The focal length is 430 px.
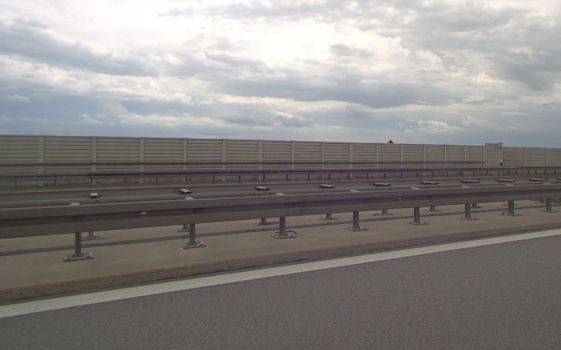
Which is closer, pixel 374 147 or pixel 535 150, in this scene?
pixel 374 147

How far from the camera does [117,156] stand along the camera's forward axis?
20.8 meters

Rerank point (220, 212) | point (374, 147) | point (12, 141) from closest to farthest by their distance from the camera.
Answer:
point (220, 212) → point (12, 141) → point (374, 147)

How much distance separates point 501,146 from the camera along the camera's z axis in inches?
1330

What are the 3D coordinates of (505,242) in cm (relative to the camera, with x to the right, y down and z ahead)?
(341, 99, 634)

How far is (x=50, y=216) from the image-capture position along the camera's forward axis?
501 cm

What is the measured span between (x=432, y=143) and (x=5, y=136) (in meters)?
24.2

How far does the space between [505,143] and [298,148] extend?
64.5 ft

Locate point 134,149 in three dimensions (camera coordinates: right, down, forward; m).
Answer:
(-6.79, -1.21, 21.12)

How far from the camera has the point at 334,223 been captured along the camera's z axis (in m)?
7.16

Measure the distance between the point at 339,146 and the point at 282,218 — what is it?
18.9 metres

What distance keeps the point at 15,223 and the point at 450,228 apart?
5.90 m

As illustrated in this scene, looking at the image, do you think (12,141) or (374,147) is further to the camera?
(374,147)

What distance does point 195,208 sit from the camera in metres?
5.64

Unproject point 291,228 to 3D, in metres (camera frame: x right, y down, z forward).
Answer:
(0.18, 0.79, 6.71)

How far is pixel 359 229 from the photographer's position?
661cm

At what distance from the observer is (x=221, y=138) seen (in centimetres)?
2281

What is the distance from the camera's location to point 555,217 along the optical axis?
8.05 m

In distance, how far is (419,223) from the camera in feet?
23.5

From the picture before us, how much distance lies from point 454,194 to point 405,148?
21289 mm

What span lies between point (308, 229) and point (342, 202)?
66 centimetres

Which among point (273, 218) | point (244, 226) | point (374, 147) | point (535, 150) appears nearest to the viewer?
point (244, 226)

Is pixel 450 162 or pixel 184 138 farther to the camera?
pixel 450 162
